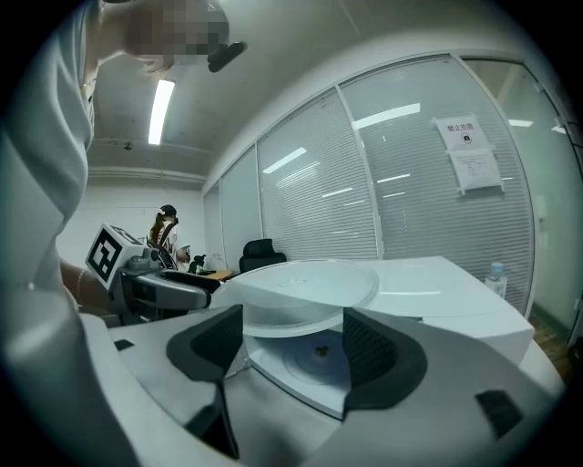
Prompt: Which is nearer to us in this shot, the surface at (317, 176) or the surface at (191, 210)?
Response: The surface at (317, 176).

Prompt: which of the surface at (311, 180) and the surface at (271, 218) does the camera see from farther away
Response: The surface at (271, 218).

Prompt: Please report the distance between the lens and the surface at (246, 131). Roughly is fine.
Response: 1.6 m.

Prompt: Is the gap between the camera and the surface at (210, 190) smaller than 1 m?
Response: No.

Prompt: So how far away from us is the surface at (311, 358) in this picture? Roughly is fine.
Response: 0.3 m.

